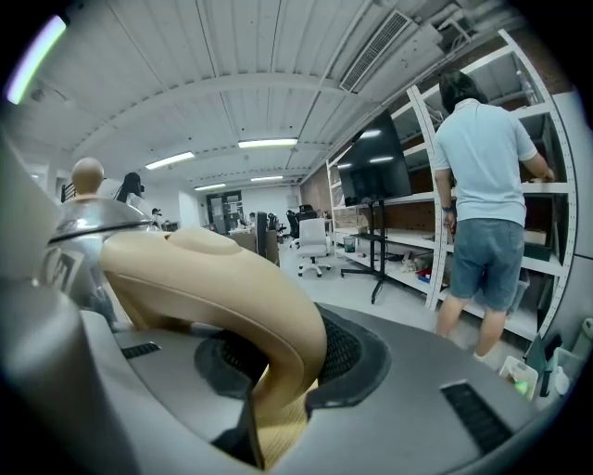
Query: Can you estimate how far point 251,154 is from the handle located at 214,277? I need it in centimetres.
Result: 447.4 centimetres
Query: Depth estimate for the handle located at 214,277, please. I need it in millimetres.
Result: 62 millimetres
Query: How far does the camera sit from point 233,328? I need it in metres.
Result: 0.062 metres
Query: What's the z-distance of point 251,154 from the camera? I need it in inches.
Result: 144.7 inches
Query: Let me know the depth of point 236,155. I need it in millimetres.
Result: 3553 millimetres
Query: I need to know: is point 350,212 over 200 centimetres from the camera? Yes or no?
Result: yes
